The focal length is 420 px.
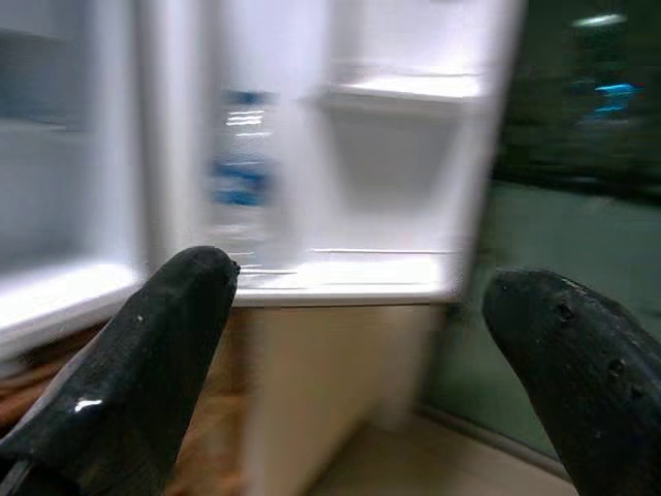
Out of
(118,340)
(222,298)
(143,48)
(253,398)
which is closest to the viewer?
(118,340)

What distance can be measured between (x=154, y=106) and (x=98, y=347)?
1.213 feet

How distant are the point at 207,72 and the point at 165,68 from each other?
0.037 m

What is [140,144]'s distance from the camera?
0.382 metres

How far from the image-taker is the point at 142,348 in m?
0.061

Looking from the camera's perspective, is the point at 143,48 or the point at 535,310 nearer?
the point at 535,310

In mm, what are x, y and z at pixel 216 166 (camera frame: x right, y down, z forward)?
(-114, -77, 416)

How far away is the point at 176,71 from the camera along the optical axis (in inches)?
14.98

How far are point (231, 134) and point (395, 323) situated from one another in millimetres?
568

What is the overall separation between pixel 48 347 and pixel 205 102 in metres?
0.273

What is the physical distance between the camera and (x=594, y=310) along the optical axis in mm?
69

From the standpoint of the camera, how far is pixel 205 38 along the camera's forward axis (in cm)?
38.8

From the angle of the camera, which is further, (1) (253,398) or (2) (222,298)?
(1) (253,398)

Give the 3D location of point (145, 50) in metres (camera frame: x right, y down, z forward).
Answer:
(-0.163, -0.171, 0.366)

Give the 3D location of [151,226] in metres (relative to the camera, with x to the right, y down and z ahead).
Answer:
(-0.175, -0.017, 0.408)

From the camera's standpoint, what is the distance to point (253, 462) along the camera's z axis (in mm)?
664

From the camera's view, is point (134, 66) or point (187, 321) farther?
point (134, 66)

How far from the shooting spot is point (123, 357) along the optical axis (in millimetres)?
59

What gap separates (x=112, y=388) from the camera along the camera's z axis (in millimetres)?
56

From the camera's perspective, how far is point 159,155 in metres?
0.391

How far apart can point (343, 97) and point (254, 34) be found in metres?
0.110

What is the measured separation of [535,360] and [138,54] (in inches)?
15.72

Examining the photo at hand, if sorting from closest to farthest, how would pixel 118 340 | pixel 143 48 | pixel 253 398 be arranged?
1. pixel 118 340
2. pixel 143 48
3. pixel 253 398
